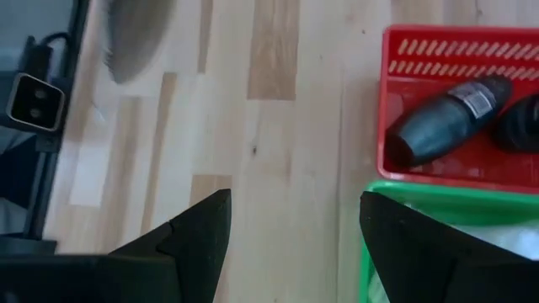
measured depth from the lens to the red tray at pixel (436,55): 8.5 in.
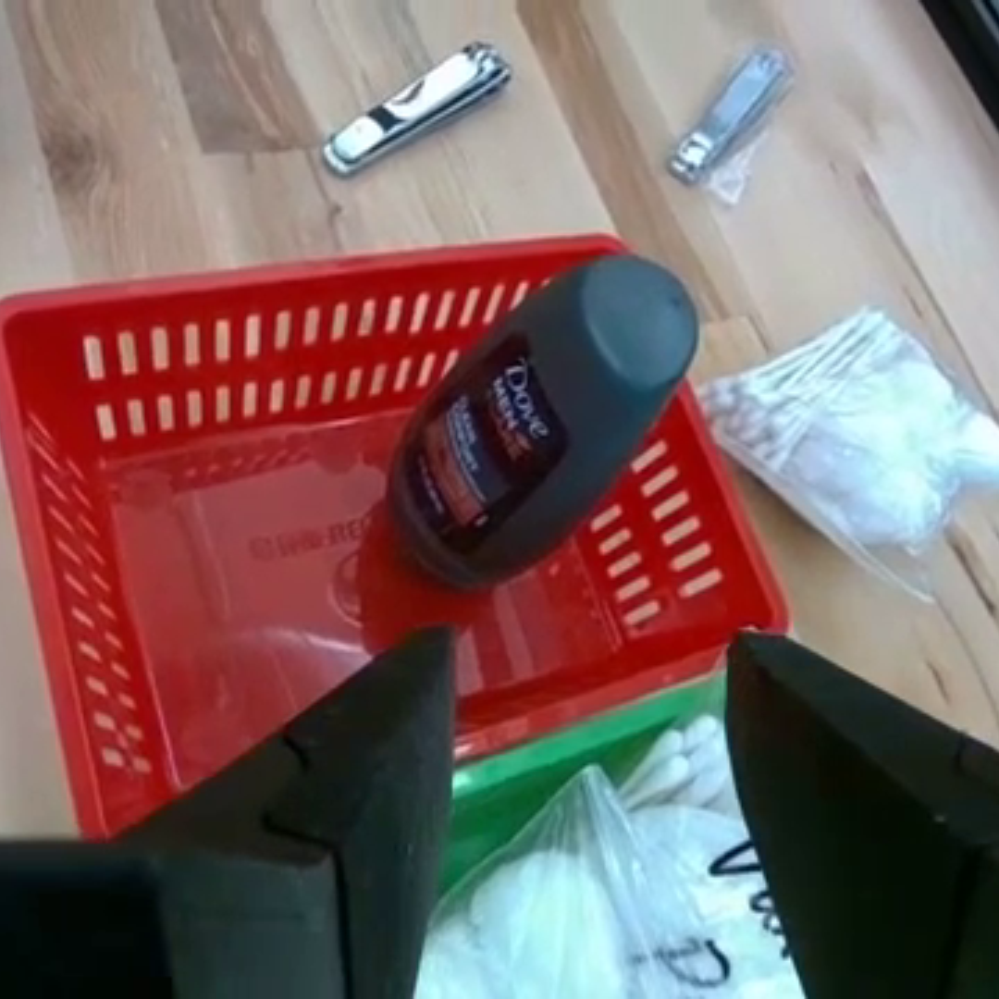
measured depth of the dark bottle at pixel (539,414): 6.7 in.
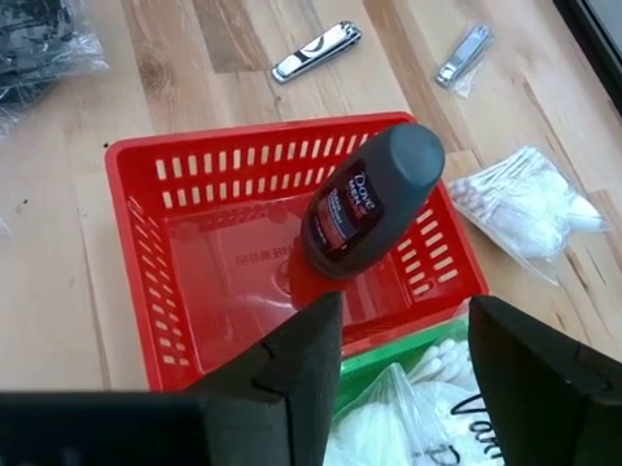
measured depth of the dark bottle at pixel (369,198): 6.6 in.
